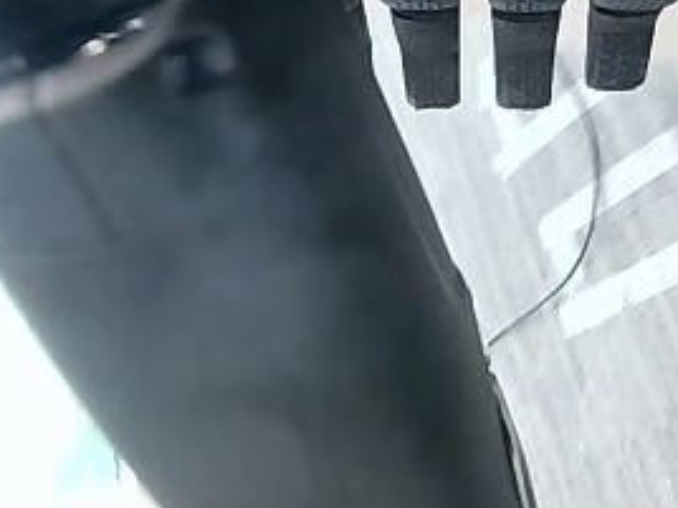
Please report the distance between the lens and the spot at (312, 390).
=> 5.8 centimeters.
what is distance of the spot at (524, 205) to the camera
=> Looks like 102.1 centimeters.
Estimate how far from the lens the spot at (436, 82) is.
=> Somewhere near 16.4 centimeters.
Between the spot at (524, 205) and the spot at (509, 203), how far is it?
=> I'd say 3.2 centimeters.
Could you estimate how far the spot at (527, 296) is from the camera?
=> The depth is 102.2 centimeters.
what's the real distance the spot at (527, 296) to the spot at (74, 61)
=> It comes to 101.3 centimeters.
